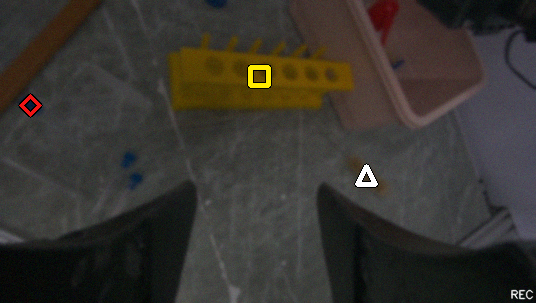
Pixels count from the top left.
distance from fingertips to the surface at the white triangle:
378mm.
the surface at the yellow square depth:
319mm.
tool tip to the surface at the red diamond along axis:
98mm.
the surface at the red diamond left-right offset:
200mm to the left.
